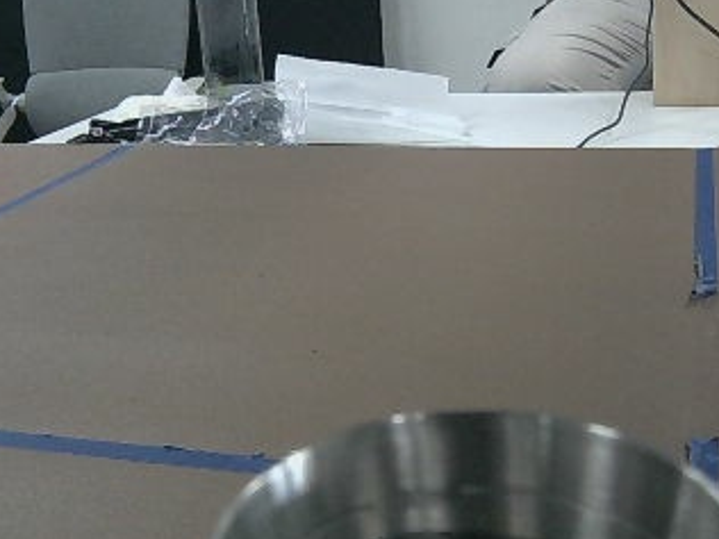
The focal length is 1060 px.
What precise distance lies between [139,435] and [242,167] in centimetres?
35.1

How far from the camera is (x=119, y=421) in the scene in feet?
1.218

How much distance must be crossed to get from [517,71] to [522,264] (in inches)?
39.56

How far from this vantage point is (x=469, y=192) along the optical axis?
0.603 m

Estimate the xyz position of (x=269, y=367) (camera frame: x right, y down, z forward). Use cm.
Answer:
(-3.4, 3.7, 40.3)

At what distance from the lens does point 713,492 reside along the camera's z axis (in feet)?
0.322

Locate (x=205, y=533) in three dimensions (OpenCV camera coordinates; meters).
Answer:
(-0.044, 0.075, 0.305)

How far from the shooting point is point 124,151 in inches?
29.75

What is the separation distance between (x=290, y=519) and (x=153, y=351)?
0.328 m

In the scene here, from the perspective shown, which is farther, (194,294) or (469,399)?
(194,294)

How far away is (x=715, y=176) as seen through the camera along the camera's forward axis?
59.4 centimetres

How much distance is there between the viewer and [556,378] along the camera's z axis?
37.8 centimetres

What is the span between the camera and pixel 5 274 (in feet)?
1.726

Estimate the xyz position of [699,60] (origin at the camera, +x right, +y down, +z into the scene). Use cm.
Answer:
(38.9, -24.0, 119.7)

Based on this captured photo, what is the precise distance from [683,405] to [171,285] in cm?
24.4

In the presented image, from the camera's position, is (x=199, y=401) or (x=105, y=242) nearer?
(x=199, y=401)

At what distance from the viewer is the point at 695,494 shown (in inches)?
3.92

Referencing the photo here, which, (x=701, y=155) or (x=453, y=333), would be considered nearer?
(x=453, y=333)

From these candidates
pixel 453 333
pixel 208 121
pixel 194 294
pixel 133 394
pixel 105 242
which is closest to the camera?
pixel 133 394

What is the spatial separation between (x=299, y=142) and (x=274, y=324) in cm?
62.6

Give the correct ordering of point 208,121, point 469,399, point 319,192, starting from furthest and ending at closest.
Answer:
point 208,121
point 319,192
point 469,399

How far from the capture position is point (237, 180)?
0.660 m

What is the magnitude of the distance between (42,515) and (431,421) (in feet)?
0.791
